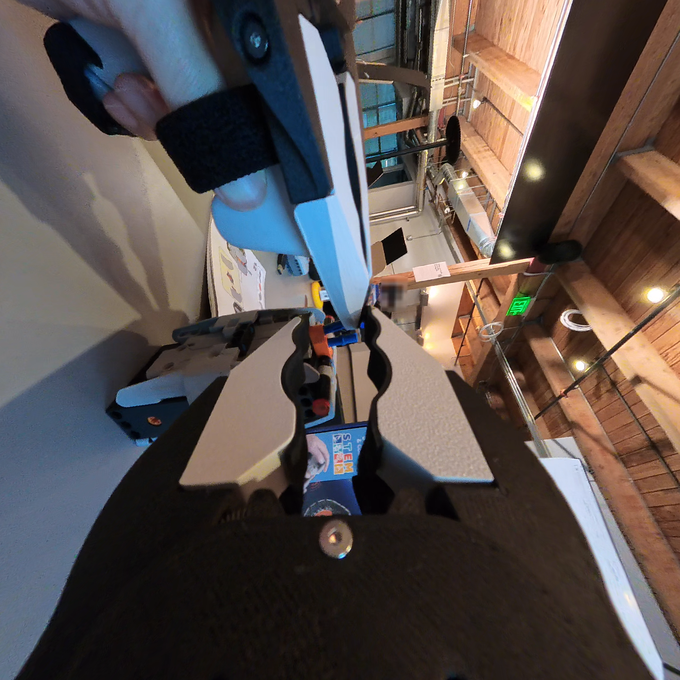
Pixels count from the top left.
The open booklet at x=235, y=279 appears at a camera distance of 11.8 in.
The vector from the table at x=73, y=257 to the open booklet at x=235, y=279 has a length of 6.4 in.
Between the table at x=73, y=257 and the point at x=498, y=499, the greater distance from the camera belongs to the table at x=73, y=257.
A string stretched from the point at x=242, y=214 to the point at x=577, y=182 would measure 149.6 in.
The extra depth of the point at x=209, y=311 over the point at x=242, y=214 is 5.5 in.
